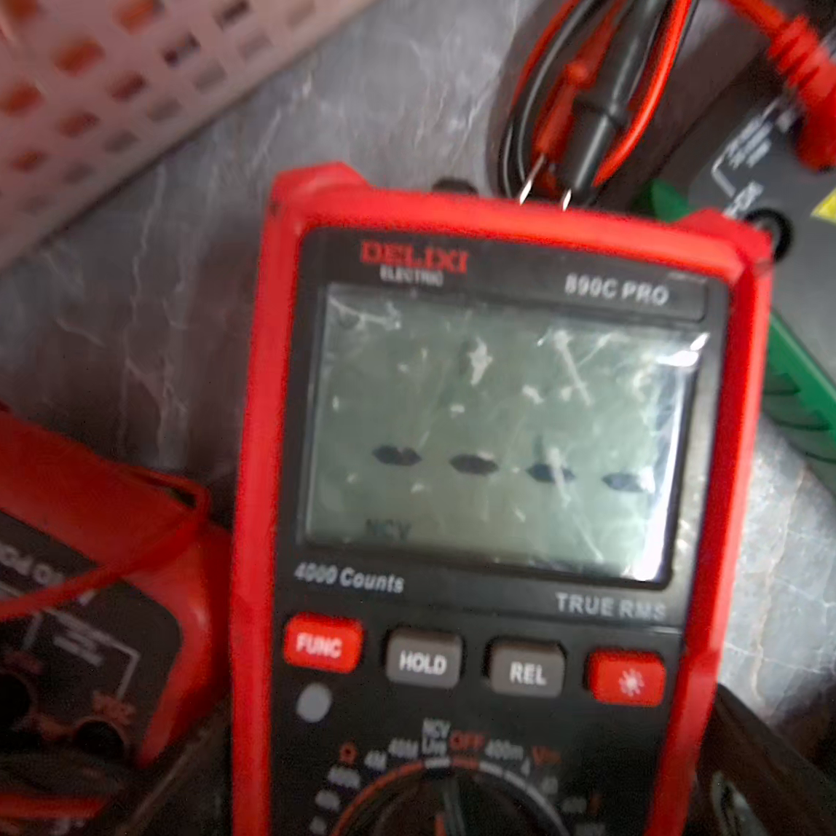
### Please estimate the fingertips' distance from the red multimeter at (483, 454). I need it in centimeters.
5.3cm.

